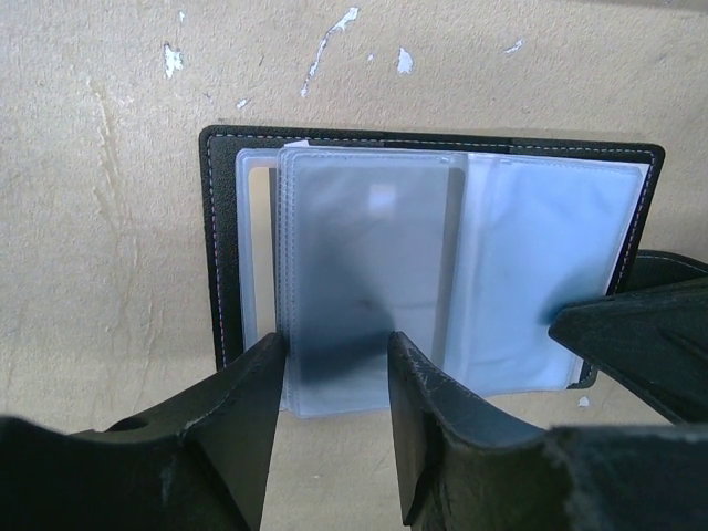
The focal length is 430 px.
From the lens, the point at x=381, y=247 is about 0.141 m away.
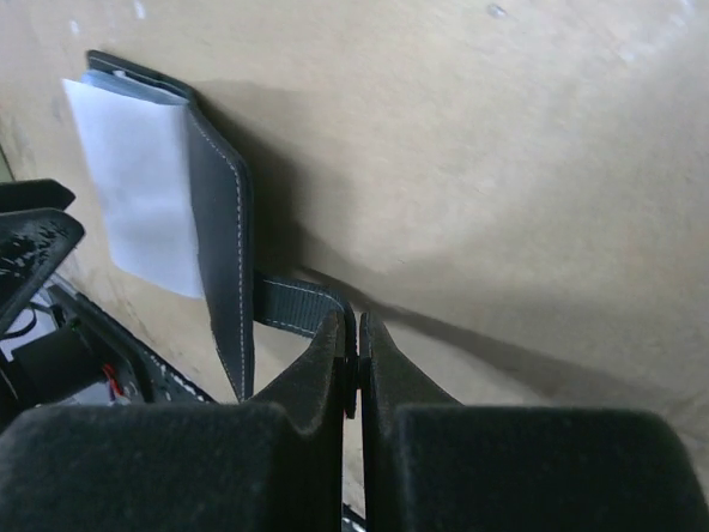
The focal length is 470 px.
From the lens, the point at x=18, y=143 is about 0.389 m away.
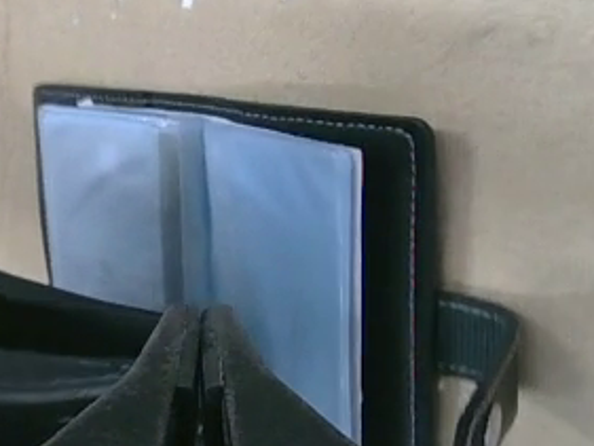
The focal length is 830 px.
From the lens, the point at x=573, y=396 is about 0.185 m away.
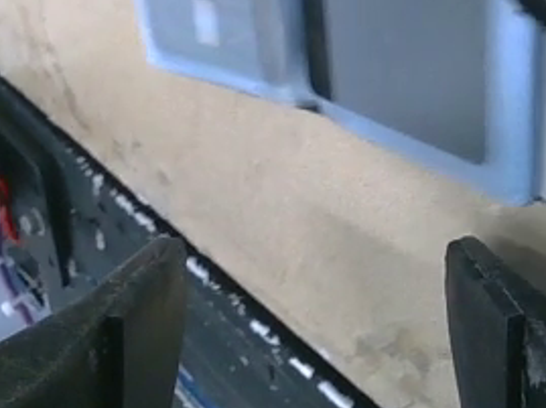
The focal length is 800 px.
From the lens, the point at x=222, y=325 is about 0.266 m away.
